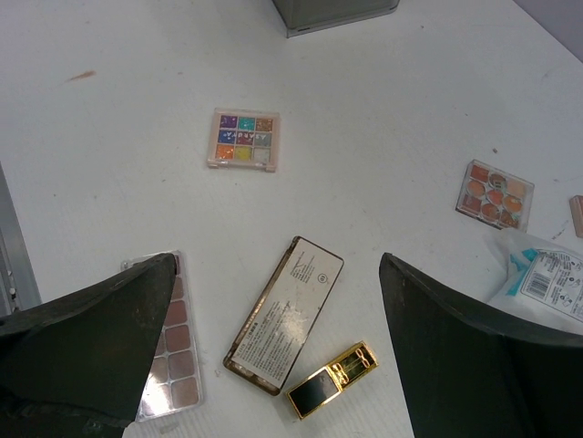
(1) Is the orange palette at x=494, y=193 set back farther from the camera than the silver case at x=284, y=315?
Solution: yes
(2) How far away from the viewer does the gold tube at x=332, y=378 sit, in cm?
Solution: Somewhere near 27.4 cm.
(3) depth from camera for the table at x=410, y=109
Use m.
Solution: 0.422 m.
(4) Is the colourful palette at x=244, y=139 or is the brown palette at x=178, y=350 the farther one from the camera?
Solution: The colourful palette.
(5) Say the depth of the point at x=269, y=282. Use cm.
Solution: I'd say 31.4 cm.
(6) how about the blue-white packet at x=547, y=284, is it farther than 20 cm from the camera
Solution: yes
